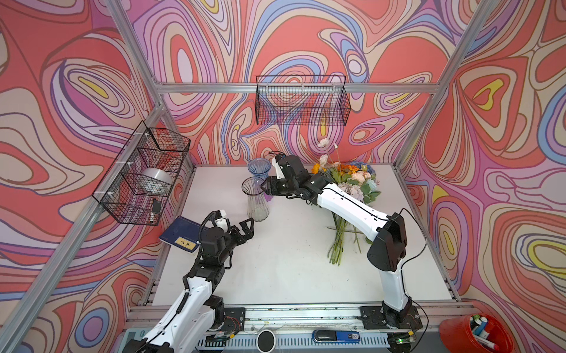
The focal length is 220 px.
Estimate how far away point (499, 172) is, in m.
0.675
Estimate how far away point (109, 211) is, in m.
0.642
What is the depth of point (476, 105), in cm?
76.8
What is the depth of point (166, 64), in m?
0.864
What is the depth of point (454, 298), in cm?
82.5
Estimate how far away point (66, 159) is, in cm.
55.4
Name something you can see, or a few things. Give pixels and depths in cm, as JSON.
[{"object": "round black speaker", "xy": [266, 340], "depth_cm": 66.3}, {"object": "red pen cup", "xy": [477, 332], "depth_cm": 66.5}, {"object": "blue black device", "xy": [320, 336], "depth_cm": 66.5}, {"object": "white tape roll", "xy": [156, 181], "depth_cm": 71.2}]
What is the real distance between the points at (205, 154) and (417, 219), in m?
1.169
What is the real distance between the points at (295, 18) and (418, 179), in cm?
91.4
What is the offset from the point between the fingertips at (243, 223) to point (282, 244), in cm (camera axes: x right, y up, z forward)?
14.8, -10.8, 9.9
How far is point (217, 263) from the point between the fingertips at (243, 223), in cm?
22.2
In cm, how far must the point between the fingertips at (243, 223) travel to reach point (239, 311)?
30.7
